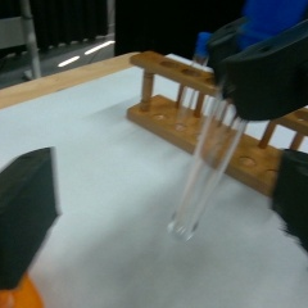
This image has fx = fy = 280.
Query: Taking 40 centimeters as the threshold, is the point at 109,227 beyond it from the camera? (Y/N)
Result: N
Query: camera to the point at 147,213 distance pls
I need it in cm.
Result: 25.5
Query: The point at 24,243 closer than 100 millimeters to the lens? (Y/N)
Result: Y
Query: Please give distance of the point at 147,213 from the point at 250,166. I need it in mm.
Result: 125
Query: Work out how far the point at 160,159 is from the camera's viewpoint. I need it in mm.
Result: 317
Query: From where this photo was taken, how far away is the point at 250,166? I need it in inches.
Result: 11.9
